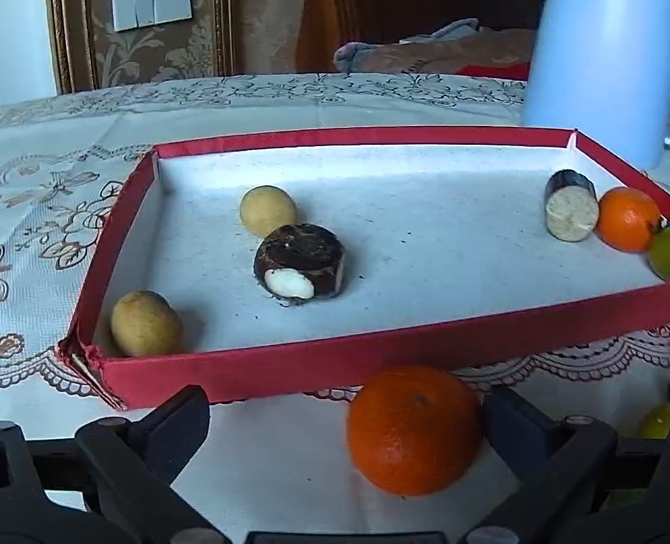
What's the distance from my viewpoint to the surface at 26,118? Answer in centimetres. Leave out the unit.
51.3
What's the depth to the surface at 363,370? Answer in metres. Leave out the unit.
0.181
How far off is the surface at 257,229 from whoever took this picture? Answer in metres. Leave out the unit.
0.263
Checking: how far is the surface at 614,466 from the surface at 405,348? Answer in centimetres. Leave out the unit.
9.8
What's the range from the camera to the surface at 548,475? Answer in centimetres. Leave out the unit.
7.4
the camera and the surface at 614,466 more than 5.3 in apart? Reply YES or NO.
NO
